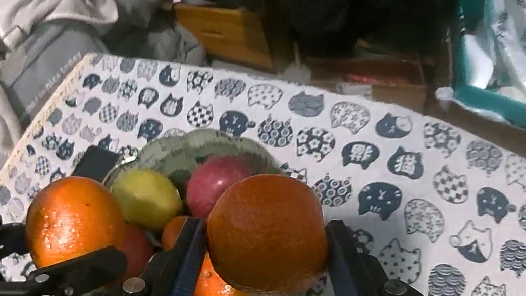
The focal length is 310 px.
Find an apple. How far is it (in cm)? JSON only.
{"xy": [218, 172], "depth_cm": 27.2}
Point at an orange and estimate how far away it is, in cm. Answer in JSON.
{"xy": [72, 218], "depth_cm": 13.3}
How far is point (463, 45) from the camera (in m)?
0.374
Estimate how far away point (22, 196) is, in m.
0.392
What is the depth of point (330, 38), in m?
0.742
